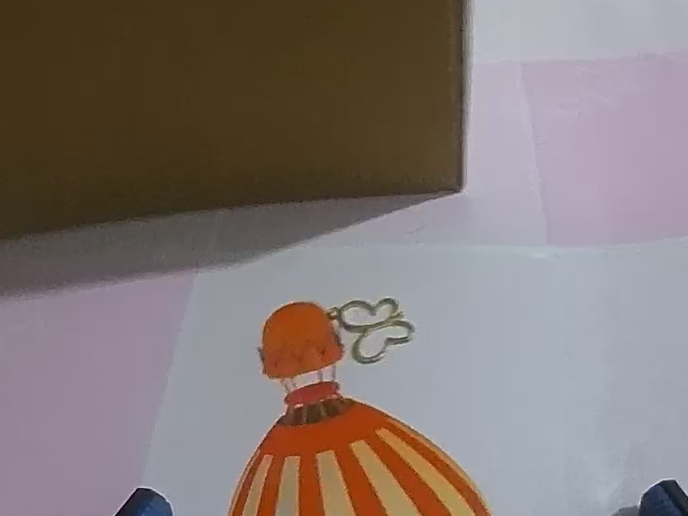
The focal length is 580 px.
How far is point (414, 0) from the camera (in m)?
0.111
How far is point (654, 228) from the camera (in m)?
0.153
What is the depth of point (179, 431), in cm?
13.2
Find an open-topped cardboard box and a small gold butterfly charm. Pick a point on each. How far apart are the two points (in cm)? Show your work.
Open-topped cardboard box: pixel (161, 49), depth ≈ 11.5 cm
Small gold butterfly charm: pixel (381, 330), depth ≈ 14.4 cm
Offset in the image plane ≈ 8.5 cm
Depth offset = 14.4 − 11.5 = 2.9 cm
Total distance = √(offset in the image plane² + depth offset²) = √(8.5² + 2.9²) = 9.0 cm
